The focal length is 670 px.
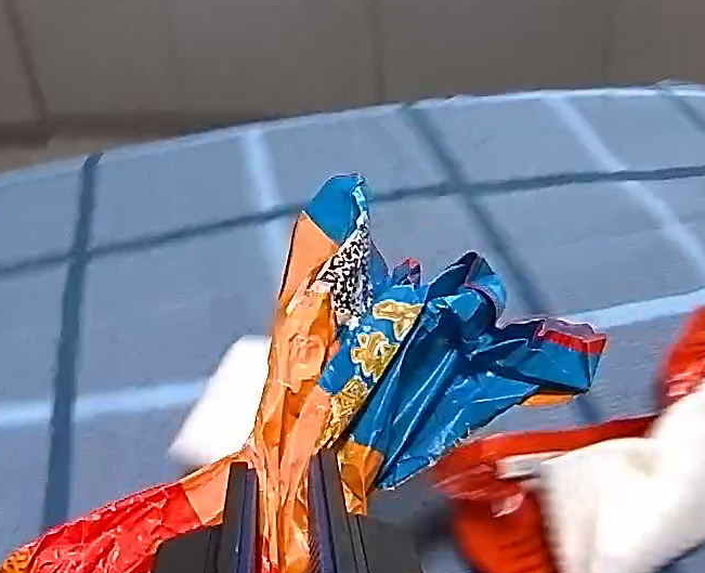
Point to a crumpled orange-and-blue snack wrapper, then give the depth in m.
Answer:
(344, 357), 0.132 m

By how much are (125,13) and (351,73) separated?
0.480 m

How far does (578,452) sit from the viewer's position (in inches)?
7.86

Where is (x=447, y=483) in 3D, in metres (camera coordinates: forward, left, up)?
(0.207, -0.031, -0.062)

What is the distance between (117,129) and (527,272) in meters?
1.335

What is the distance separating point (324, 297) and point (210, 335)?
15.5 cm

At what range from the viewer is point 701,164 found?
386mm

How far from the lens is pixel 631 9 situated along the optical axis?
40.80 inches

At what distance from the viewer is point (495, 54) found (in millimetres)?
1159

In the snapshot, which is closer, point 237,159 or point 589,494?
point 589,494

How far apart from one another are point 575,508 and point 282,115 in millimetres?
1240

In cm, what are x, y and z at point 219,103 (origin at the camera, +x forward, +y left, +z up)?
(134.3, 27.2, 38.4)

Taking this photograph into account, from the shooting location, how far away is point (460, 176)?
0.367 meters

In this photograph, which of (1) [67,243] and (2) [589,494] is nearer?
(2) [589,494]

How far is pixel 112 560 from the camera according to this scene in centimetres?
12.9

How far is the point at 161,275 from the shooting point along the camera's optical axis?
1.039 feet

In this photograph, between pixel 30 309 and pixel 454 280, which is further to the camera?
pixel 30 309

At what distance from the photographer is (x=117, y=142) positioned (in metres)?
1.447
